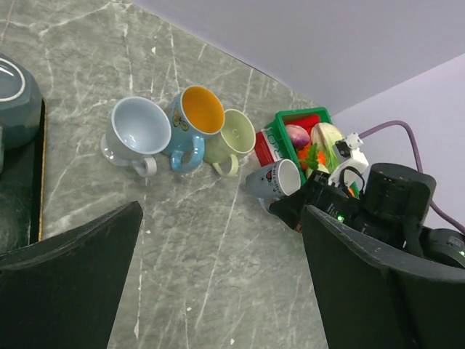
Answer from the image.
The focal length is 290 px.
<question>How far ahead of the fingertips is the light blue mug at (196, 112), measured along the gripper's pointing direction? Give it in centimetres. Tell me briefly.</question>
<answer>30.9 cm from the fingertips.</answer>
<question>How far is it from the fingertips to the green mug at (219, 147)? Give it in centimetres. Answer in a sentence.</question>
<answer>The gap is 36.6 cm.</answer>
<question>Which way must you shift to be aligned with the dark tray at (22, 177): left or right? Tell me briefly.</question>
<answer>Left!</answer>
<question>So is the light blue mug at (196, 112) left of the fingers, or right of them? Tell me briefly.</question>
<answer>Left for the light blue mug at (196, 112).</answer>
<question>how much further forward from the jaw tips to the dark tray
Give it in centimetres. Tell me briefly.</question>
<answer>Approximately 14.4 cm.</answer>
